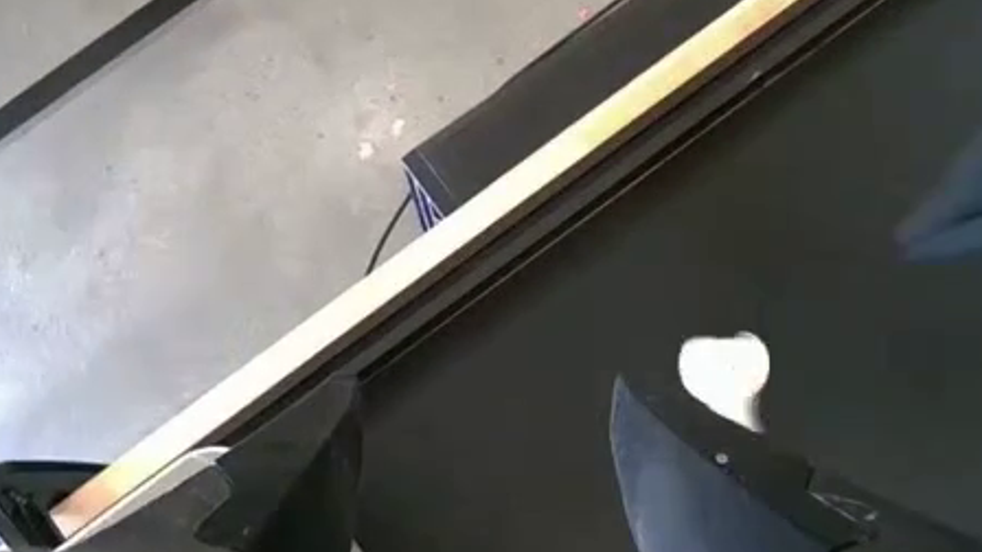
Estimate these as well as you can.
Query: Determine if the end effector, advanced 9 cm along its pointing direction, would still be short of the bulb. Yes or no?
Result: Yes
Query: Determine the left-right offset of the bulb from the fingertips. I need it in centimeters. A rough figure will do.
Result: Right: 12 cm
